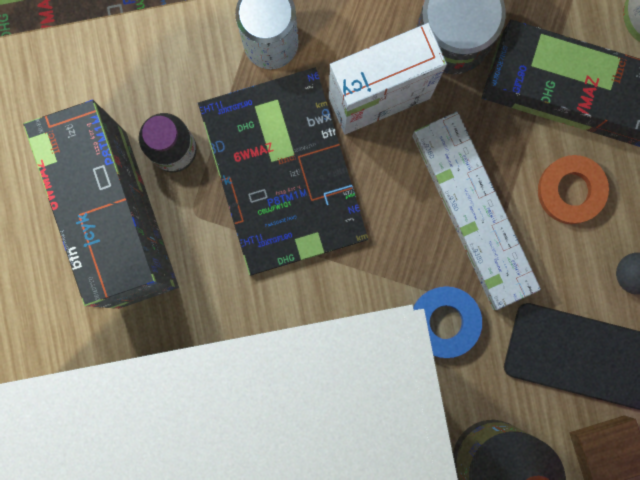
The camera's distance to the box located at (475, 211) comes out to 1.32 metres.
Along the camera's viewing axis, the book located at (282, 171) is 1.34 metres out.
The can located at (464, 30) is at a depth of 1.26 metres.
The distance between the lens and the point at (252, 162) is 1.35 metres.
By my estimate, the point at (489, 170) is 1.36 metres from the camera.
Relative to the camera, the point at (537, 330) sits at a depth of 1.35 metres.
